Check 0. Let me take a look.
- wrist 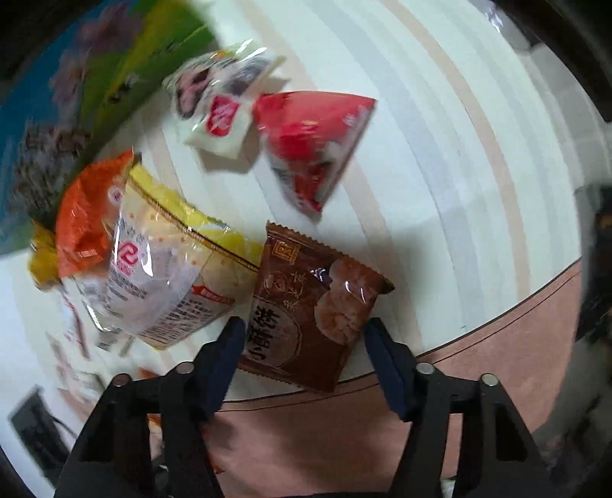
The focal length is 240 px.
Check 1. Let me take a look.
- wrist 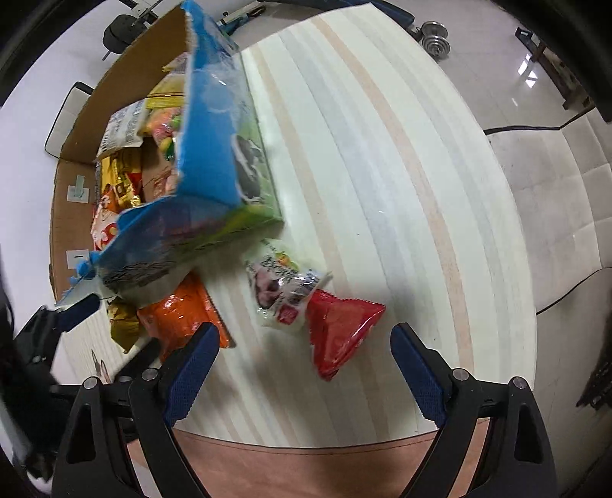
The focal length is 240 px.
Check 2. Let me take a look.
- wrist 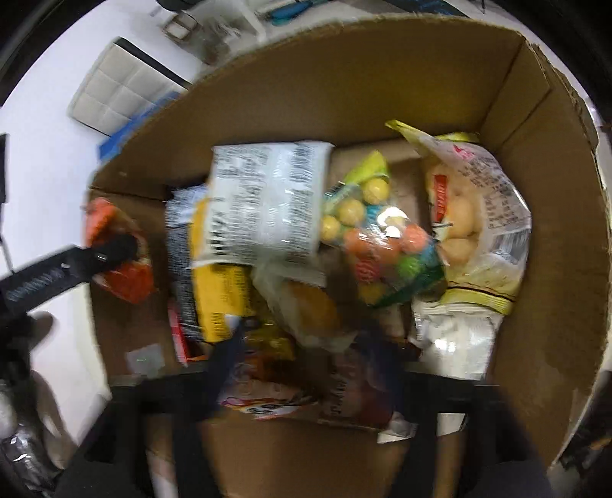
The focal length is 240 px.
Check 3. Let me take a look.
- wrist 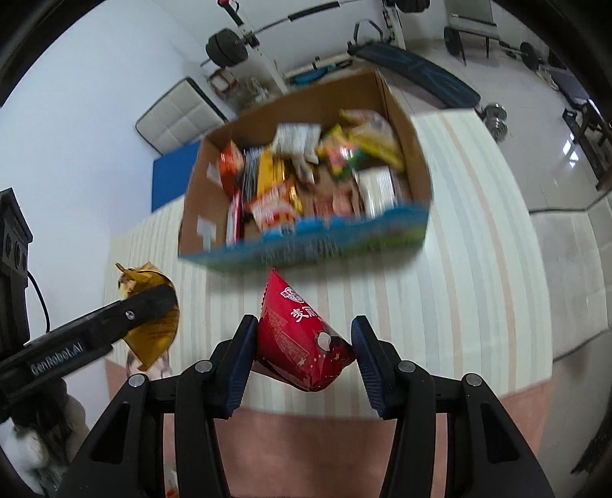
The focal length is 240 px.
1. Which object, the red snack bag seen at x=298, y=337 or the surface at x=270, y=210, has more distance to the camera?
the surface at x=270, y=210
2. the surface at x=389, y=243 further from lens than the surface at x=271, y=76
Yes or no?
no
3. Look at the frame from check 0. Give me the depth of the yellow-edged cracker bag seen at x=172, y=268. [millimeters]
~112 mm
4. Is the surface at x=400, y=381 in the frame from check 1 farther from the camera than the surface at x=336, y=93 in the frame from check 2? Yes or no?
yes
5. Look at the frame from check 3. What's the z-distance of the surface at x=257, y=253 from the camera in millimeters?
~282 mm
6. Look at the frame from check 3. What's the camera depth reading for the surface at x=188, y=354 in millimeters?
~401 mm
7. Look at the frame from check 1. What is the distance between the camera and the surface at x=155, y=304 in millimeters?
~213 mm
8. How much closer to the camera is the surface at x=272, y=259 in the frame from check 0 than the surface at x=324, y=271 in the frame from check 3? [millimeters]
225 mm
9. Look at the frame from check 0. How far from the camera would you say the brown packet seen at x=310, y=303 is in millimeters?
~106 mm
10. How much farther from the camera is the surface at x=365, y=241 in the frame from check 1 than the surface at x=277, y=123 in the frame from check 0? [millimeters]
76 mm
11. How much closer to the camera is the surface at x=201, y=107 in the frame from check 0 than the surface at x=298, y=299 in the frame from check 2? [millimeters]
42 mm
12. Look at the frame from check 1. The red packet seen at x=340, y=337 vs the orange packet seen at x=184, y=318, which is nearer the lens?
the red packet
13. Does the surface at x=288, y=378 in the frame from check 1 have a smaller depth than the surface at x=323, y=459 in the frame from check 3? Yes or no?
yes
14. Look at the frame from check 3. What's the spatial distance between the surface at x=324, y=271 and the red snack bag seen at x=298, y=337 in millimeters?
~236 mm
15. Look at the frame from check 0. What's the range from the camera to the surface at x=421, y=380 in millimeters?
~67 mm
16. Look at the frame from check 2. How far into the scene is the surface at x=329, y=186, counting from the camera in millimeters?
~161 mm
